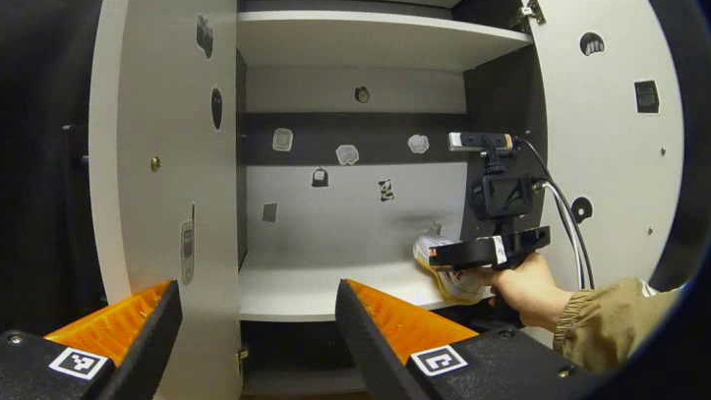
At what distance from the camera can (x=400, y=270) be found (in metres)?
0.565

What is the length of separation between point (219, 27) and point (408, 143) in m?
0.452

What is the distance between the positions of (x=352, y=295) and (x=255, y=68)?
522 mm

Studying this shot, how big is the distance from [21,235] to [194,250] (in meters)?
0.564

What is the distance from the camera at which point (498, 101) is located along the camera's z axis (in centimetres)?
51.6

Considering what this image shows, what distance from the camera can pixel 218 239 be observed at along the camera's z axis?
250mm

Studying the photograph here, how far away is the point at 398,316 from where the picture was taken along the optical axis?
4.72 inches

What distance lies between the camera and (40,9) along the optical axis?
285 mm

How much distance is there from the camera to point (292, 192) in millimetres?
589

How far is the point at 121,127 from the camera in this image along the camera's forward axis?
90 mm

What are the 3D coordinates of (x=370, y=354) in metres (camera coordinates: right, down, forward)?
(0.010, 0.064, 0.104)

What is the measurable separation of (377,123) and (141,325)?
1.815 ft

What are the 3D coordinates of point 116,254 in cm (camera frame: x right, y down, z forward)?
(-9.1, 3.0, 9.7)

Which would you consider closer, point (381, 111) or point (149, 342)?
point (149, 342)

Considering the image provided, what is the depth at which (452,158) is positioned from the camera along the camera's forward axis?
2.098 ft

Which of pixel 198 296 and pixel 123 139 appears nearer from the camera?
pixel 123 139

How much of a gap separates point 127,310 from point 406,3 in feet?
2.406

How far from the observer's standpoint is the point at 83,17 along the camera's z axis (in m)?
0.411

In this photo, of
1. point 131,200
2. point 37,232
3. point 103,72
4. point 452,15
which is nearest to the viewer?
point 103,72

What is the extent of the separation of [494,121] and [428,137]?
0.142m

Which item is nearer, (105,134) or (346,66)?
(105,134)

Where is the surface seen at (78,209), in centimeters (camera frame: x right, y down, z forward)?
(-58.1, 5.5, 48.5)

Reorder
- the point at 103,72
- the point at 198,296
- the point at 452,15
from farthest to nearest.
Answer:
the point at 452,15 → the point at 198,296 → the point at 103,72
